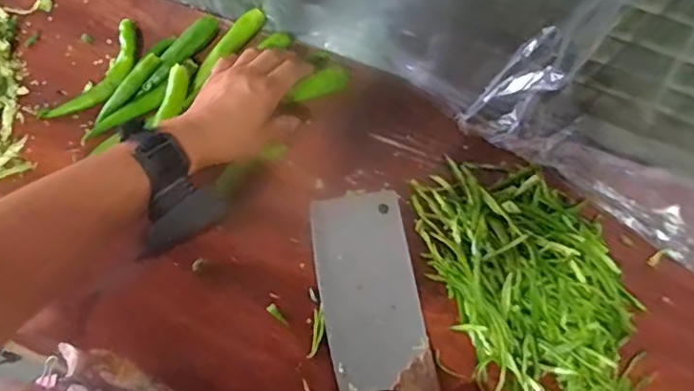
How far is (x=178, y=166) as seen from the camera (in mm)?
416

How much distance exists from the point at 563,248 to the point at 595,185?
0.097m

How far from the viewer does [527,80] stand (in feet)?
1.705

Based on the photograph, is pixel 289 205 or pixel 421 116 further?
pixel 421 116

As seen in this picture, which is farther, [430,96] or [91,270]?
[430,96]

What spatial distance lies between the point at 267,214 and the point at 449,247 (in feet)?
0.571

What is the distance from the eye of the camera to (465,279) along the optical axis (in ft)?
1.793

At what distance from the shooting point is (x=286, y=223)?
54.7cm

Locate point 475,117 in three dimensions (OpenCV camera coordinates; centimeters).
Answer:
(11.9, -7.7, 55.7)

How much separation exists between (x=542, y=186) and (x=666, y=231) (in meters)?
0.116

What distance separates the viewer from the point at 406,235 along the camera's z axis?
0.561 meters

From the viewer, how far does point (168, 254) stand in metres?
0.514

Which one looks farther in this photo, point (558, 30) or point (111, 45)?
point (111, 45)

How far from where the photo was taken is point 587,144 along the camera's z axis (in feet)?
1.977

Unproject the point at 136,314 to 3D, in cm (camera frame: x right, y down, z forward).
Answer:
(-19.7, 11.1, 50.3)

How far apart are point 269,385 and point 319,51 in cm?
34.1

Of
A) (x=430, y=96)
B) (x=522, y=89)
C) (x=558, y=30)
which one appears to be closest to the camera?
(x=558, y=30)

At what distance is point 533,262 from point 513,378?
0.344ft

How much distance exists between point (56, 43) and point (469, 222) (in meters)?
0.475

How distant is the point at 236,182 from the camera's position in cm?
53.3

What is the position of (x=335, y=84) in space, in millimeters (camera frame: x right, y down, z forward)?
(-14, -114, 568)

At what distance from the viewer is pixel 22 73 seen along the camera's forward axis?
21.59 inches

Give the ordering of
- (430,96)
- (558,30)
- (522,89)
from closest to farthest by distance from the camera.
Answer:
(558,30)
(522,89)
(430,96)
